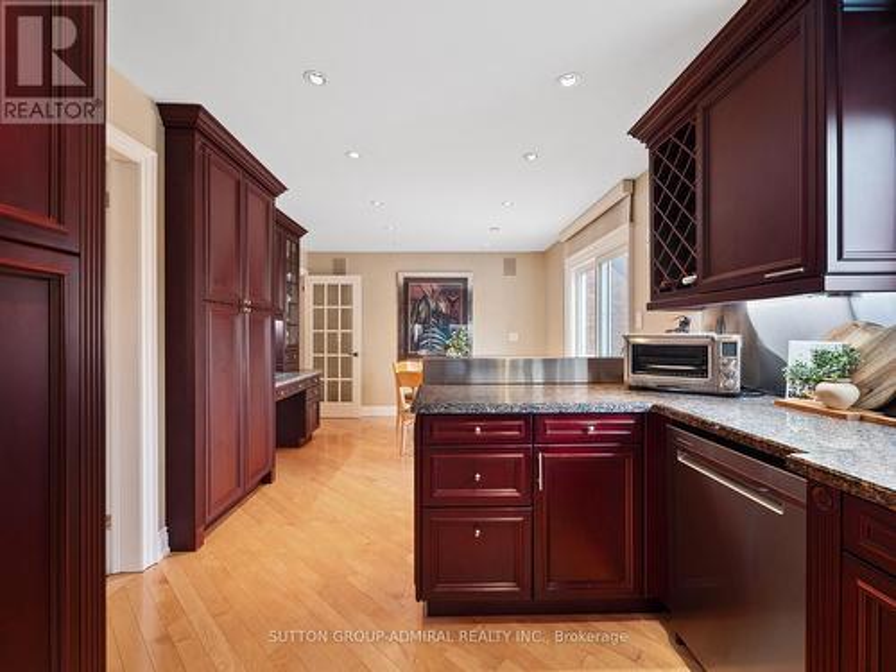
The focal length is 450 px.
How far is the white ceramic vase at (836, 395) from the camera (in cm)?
160.4
